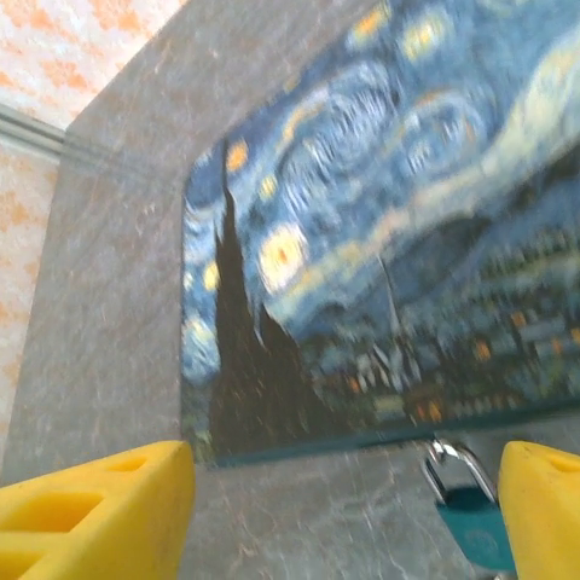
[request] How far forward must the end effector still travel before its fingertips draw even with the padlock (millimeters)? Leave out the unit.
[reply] 28
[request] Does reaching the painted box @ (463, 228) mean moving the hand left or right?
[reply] right
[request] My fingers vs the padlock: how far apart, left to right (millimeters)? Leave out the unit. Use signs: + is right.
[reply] 37
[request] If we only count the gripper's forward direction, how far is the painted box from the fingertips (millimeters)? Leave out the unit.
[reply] 36
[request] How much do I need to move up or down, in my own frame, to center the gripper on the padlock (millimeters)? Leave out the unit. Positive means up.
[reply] -50
